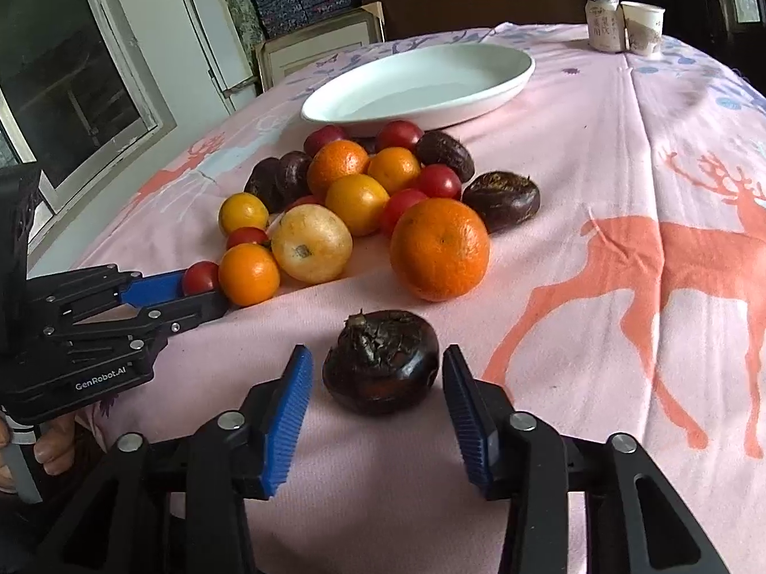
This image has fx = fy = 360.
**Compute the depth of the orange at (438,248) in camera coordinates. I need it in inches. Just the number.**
5.7

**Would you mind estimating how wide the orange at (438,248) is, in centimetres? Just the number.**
4.3

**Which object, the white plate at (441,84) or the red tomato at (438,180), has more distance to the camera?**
white plate

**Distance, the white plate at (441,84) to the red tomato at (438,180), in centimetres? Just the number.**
25.0

